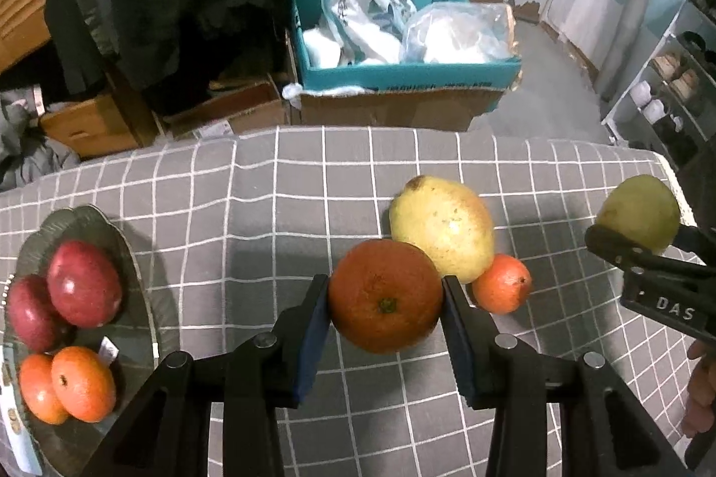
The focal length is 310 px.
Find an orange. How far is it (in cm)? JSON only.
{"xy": [386, 293], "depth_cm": 9.5}
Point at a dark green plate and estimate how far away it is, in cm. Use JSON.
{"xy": [136, 318], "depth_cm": 17.3}
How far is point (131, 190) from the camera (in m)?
0.211
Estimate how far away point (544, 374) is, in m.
0.063
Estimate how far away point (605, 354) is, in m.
0.215
